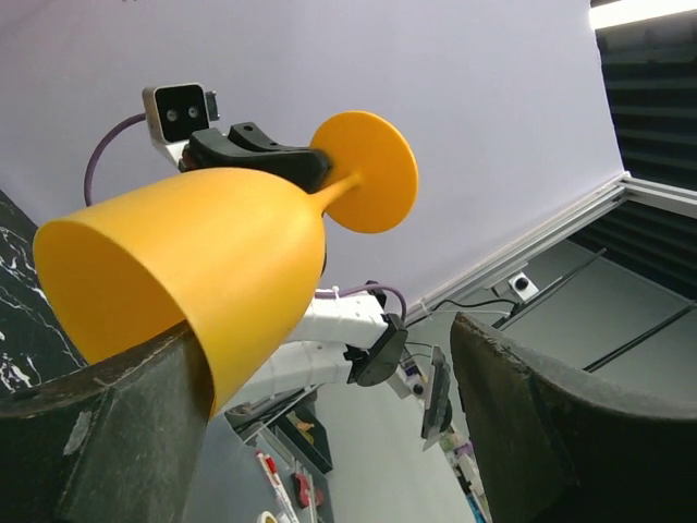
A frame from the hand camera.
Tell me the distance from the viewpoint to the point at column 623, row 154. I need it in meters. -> 2.91
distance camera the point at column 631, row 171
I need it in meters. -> 2.93
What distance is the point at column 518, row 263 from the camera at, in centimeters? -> 85
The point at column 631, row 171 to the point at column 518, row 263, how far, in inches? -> 108
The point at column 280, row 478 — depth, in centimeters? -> 88
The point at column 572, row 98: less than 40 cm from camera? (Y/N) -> N
